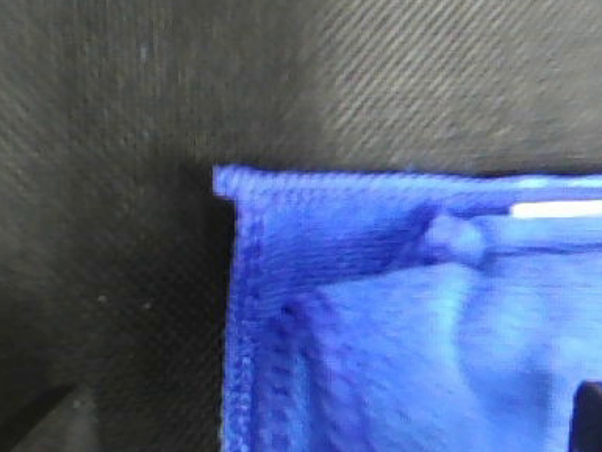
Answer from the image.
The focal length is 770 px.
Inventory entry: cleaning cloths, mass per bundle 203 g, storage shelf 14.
Q1. Camera distance of the surface at [260, 272]?
A1. 13.2 centimetres

Q2. How far is the surface at [94, 363] from me, looking through this camera?
A2. 13.1 centimetres

Q3. Find the depth of the small white tag at [569, 208].
A3. 14.8 centimetres

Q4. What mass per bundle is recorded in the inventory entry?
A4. 203 g

Q5. Please compute the straight-line distance between the surface at [25, 5] and the surface at [94, 363].
A5. 5.8 centimetres

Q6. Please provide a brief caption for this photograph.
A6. Blue fabric on a dark textured surface

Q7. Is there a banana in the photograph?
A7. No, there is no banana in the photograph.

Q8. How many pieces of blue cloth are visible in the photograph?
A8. There is one piece of blue cloth.

